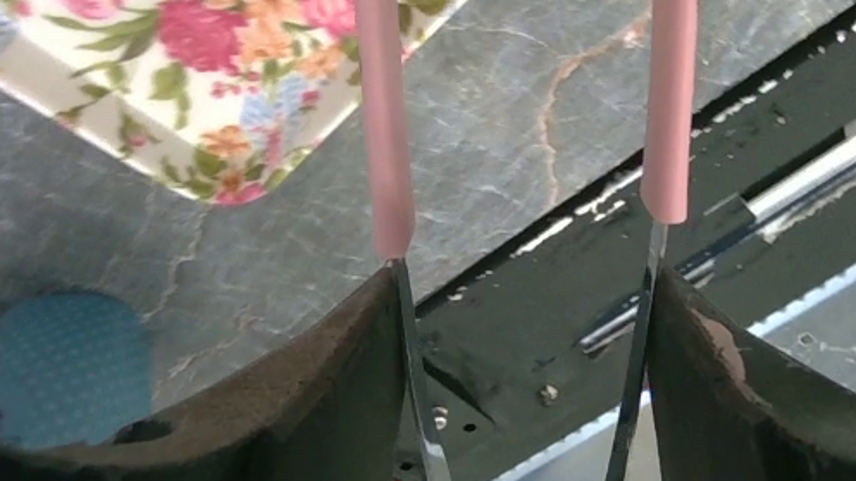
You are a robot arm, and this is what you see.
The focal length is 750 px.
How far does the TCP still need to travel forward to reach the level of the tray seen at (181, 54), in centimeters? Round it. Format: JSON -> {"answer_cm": 10}
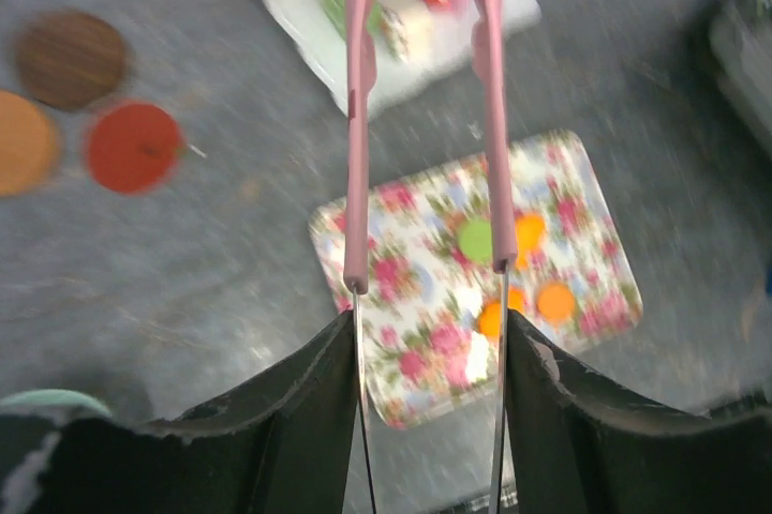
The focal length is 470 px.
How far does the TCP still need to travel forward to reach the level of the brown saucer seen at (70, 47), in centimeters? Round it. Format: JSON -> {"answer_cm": 32}
